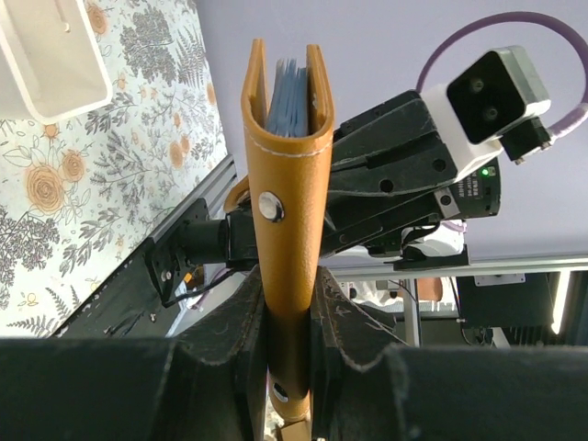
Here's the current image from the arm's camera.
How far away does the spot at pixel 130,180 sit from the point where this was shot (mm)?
460 millimeters

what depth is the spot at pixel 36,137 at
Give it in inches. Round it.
13 inches

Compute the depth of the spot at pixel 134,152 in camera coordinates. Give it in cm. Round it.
47 centimeters

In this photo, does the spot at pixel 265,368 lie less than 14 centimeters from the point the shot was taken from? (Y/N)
Y

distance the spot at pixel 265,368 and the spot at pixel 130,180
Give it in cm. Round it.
41 centimeters

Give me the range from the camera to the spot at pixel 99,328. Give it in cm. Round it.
38 centimeters

